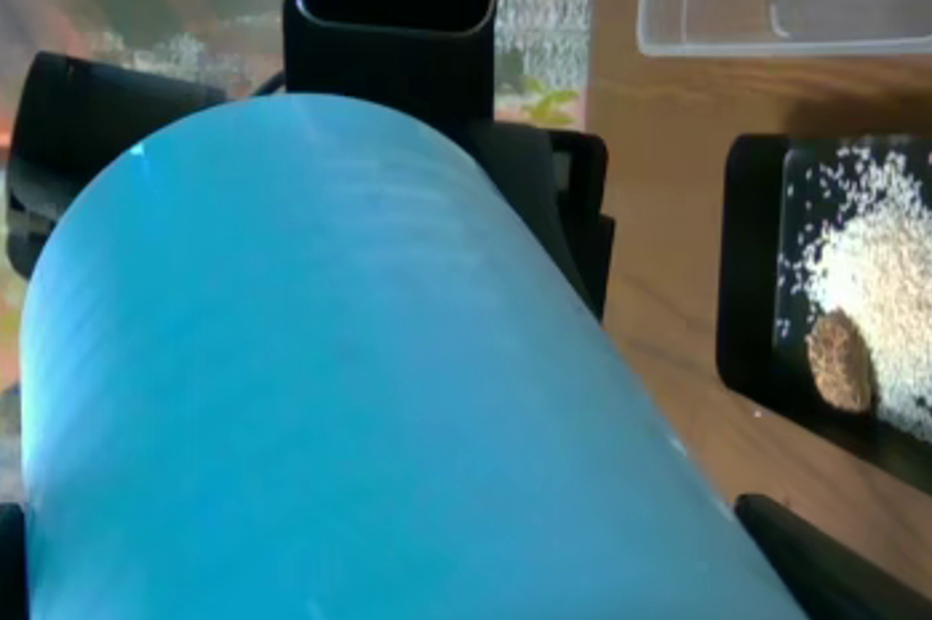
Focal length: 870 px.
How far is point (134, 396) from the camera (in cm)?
7.9
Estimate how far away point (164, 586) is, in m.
0.064
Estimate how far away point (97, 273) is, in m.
0.096
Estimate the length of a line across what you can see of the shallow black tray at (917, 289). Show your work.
Real span ≈ 19.4 cm
Endpoints: (903, 478), (929, 140)
Span in the image = √((929 - 903)² + (478 - 140)²) = 339 px
